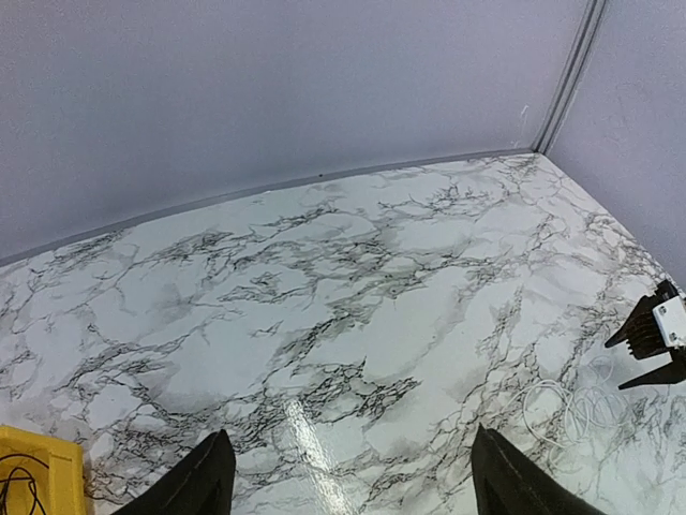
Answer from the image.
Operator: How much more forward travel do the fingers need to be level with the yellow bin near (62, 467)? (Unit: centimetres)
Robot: Around 4.2 centimetres.
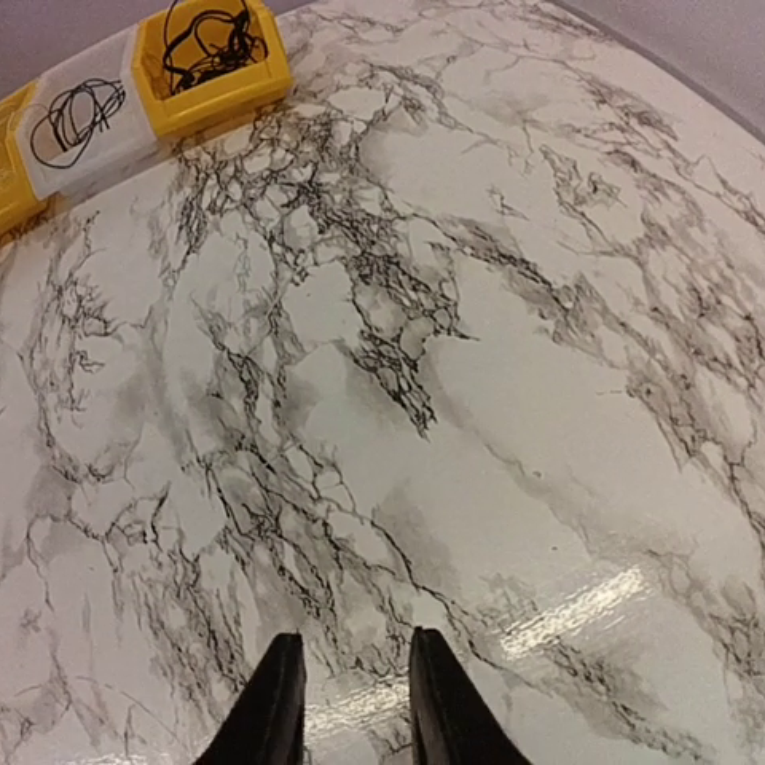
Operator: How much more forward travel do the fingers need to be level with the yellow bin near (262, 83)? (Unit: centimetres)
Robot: Around 39.2 centimetres.
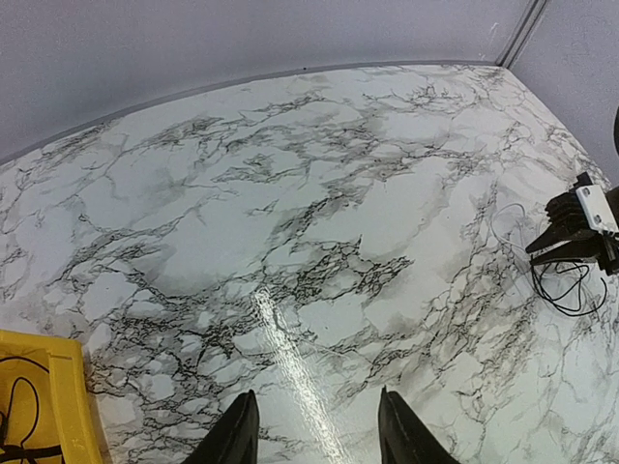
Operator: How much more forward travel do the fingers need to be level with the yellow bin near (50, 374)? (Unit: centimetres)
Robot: Around 5.0 centimetres.
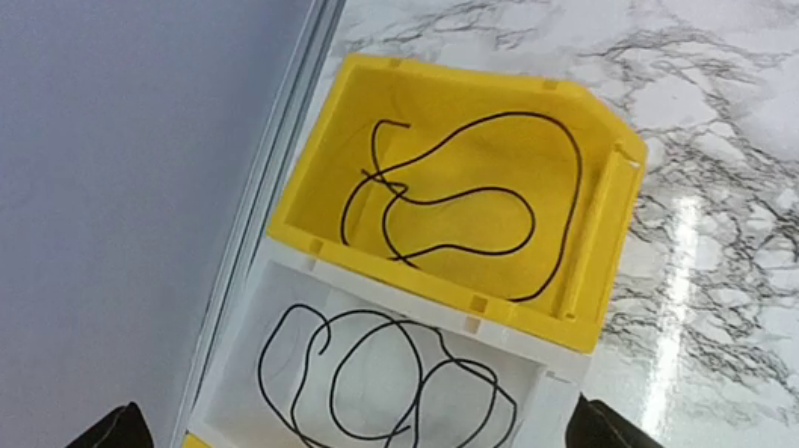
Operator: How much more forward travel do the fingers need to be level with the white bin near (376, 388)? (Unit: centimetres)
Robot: Around 15.2 centimetres.
